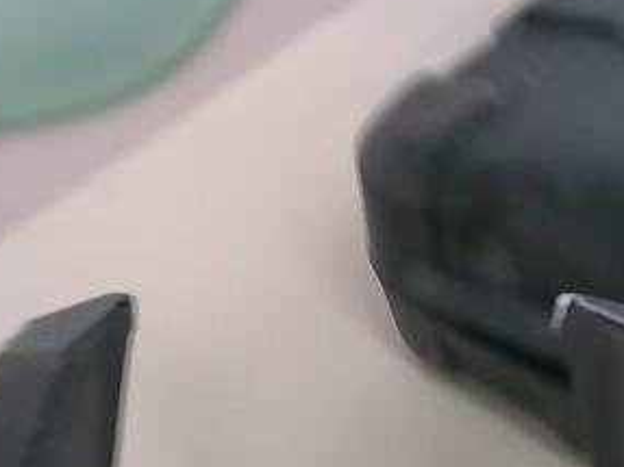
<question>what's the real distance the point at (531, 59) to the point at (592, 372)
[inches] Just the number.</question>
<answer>4.1</answer>
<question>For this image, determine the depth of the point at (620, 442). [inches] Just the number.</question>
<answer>3.6</answer>
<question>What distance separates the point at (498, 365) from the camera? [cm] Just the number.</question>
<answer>16.9</answer>
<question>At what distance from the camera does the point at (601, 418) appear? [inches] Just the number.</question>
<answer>3.9</answer>
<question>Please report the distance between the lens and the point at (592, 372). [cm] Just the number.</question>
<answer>10.5</answer>
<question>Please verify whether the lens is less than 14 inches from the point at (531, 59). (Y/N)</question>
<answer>Y</answer>
